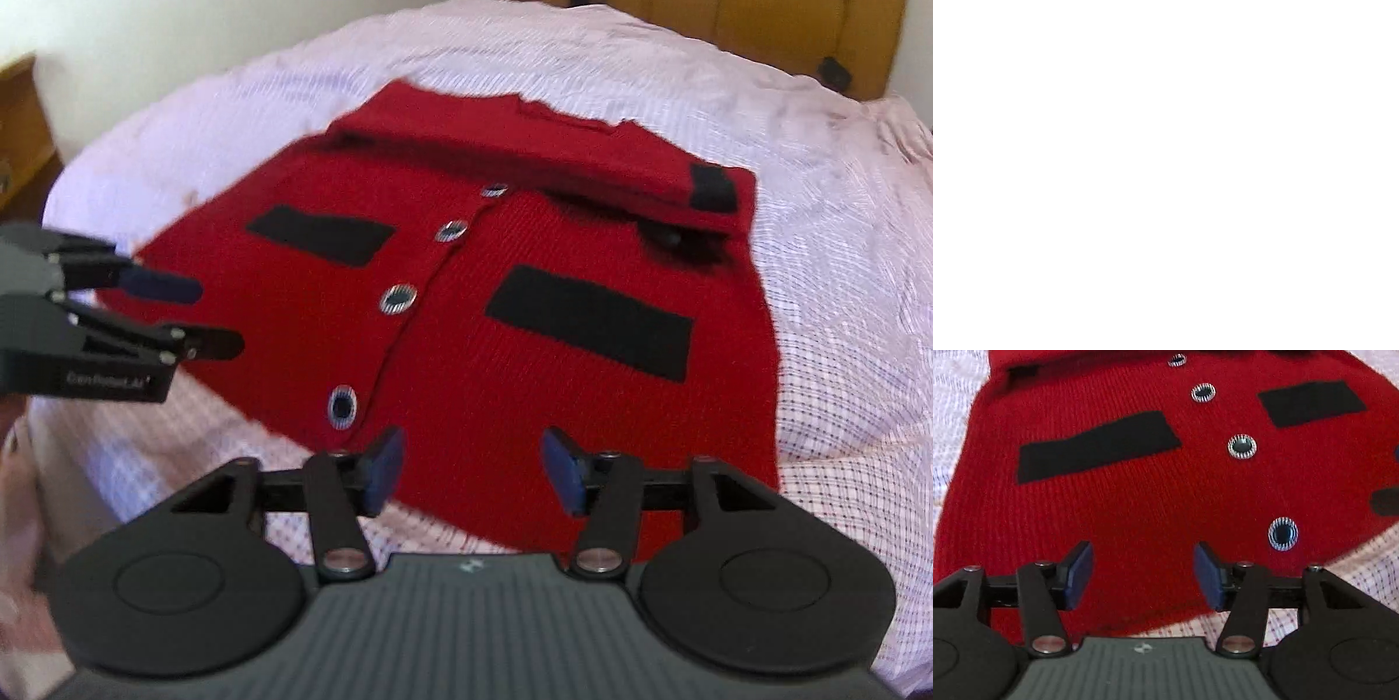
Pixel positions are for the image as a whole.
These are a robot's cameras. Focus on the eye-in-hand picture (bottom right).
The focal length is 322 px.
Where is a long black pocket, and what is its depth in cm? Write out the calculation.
Position in the image: (1098, 451)
Edge pixels: (1018, 466), (1171, 427)
Size in the image = √((1171 - 1018)² + (466 - 427)²) = 158 px
True size ≈ 11.9 cm
Distance = focal length · true size / size in the image = 322 · 11.9 / 158 = 24.3 cm
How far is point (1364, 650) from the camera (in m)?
0.05
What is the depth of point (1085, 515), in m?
0.19
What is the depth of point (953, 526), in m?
0.17
